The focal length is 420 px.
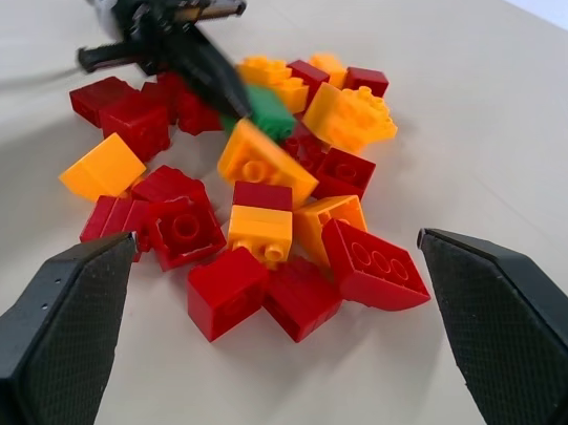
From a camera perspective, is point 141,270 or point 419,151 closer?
point 141,270

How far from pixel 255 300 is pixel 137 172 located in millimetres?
99

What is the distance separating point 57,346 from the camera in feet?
0.20

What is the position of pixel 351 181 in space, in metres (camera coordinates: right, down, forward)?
(0.039, -0.018, 0.243)

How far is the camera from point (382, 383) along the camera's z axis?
18.7cm

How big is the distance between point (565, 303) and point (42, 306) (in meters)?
0.08

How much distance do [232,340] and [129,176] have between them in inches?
4.09

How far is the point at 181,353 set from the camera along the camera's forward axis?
0.18 m

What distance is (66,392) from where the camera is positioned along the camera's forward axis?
0.06 metres

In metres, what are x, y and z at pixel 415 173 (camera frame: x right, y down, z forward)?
(0.089, -0.026, 0.287)

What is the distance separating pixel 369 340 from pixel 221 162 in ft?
0.40

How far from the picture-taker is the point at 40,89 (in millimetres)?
287

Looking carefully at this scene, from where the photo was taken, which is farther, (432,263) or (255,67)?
(255,67)

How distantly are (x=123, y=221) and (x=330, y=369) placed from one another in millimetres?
119

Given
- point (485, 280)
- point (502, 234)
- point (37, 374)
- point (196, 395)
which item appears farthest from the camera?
point (502, 234)

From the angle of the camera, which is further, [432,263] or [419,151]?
[419,151]

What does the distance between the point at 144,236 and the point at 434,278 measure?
0.14 m

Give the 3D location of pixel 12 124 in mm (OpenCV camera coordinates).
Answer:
(-179, -58, 261)

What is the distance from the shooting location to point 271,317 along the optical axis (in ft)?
0.65

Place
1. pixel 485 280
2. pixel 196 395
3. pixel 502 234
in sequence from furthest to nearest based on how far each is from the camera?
pixel 502 234 → pixel 196 395 → pixel 485 280

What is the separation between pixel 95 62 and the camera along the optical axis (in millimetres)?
227

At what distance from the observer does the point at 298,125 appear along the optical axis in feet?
0.87

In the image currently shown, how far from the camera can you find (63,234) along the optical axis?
0.688ft
